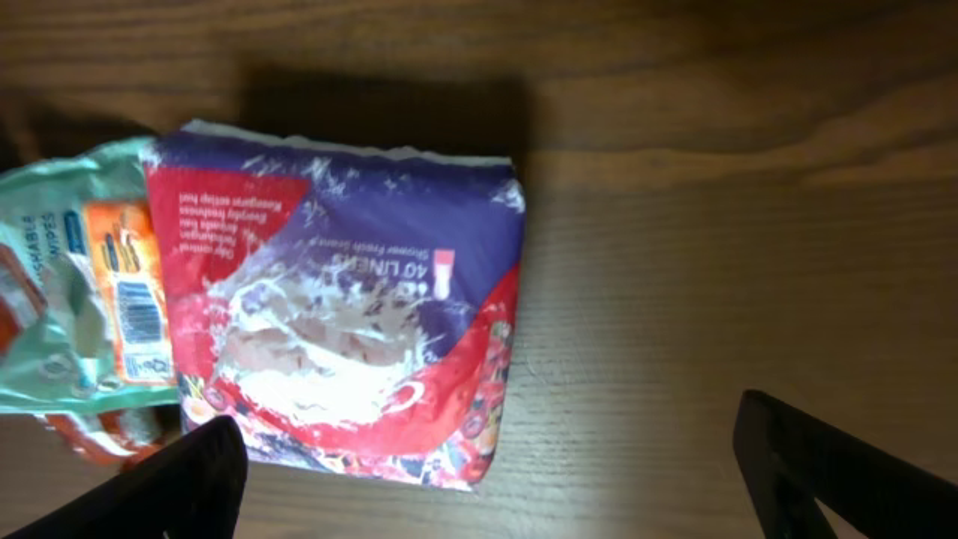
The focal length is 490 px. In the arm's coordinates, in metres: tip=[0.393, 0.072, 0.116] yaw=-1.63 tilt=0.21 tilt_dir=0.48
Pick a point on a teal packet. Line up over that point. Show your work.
Teal packet: pixel (84, 334)
Going straight down, the gripper lands at: (499, 313)
Offset right in the picture ≈ -0.176 m
Offset up in the picture ≈ -0.022 m
Picture right, in the arm's axes = (cos(yaw), sin(yaw)) = (cos(-1.63), sin(-1.63)) = (-0.059, -0.998)
Picture up, in the arm's axes = (-sin(yaw), cos(yaw)) = (0.998, -0.059)
Move = offset right · picture right + offset up · picture up = -0.176 · (-0.059, -0.998) + (-0.022) · (0.998, -0.059) = (-0.012, 0.177) m
Goal = tip + move = (0.393, 0.072) + (-0.012, 0.177) = (0.381, 0.249) m
Length of the move = √((-0.012)² + 0.177²) = 0.177 m
Lined up before the move (within 0.02 m)? 0.177 ≥ 0.02, so no
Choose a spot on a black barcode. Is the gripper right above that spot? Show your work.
Black barcode: pixel (138, 309)
Going straight down, the gripper lands at: (499, 313)
Offset right in the picture ≈ -0.140 m
Offset up in the picture ≈ -0.005 m
Picture right, in the arm's axes = (cos(yaw), sin(yaw)) = (cos(-1.63), sin(-1.63)) = (-0.059, -0.998)
Picture up, in the arm's axes = (-sin(yaw), cos(yaw)) = (0.998, -0.059)
Move = offset right · picture right + offset up · picture up = -0.140 · (-0.059, -0.998) + (-0.005) · (0.998, -0.059) = (0.003, 0.140) m
Goal = tip + move = (0.393, 0.072) + (0.003, 0.140) = (0.396, 0.212) m
Length of the move = √(0.003² + 0.140²) = 0.140 m
Lined up (within 0.02 m)? 0.140 ≥ 0.02, so no
